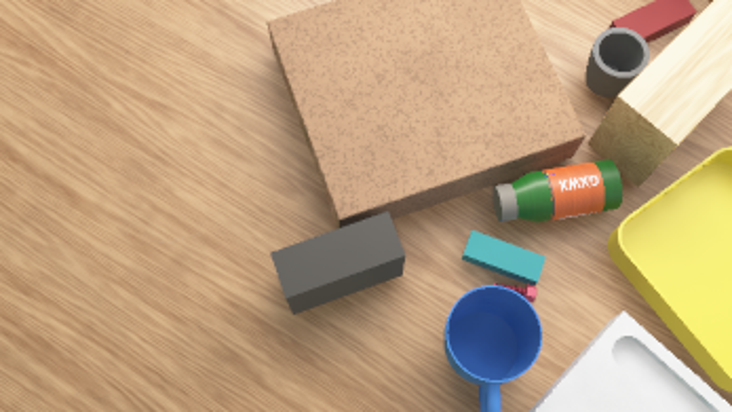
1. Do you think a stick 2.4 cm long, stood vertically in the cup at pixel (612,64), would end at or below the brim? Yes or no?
Yes.
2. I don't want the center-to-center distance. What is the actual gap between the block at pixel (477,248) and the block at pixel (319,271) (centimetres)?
Approximately 5.1 cm.
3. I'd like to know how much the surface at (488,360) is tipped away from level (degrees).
Approximately 0 deg.
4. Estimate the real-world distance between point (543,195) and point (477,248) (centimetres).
Approximately 6.8 cm.
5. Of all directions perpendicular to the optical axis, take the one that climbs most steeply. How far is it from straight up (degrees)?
Approximately 71 deg.
